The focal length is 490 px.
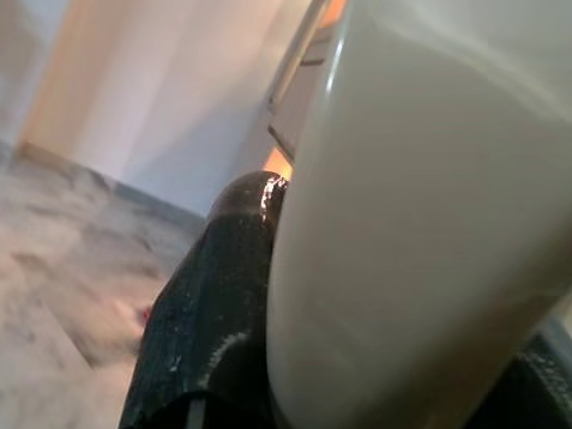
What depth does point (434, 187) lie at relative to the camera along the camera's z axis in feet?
0.193

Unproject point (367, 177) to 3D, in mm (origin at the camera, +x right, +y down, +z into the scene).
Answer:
(10, -5, 62)

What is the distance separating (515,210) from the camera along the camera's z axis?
0.188 ft

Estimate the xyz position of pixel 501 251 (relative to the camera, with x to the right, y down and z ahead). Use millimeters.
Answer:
(25, 4, 59)

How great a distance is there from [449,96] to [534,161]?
0.012 metres

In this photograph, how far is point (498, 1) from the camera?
0.055 meters

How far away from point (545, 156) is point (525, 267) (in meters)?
0.014

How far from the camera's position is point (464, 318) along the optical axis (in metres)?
0.064

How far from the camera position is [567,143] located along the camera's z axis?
0.053m

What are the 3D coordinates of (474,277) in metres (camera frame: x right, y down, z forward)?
(0.023, 0.008, 0.061)

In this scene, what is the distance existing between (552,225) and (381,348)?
0.087ft

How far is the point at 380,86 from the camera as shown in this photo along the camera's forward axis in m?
0.059

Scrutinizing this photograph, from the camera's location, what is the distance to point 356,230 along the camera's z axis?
0.211 ft

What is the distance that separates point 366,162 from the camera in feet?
0.202

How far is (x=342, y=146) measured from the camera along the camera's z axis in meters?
0.063
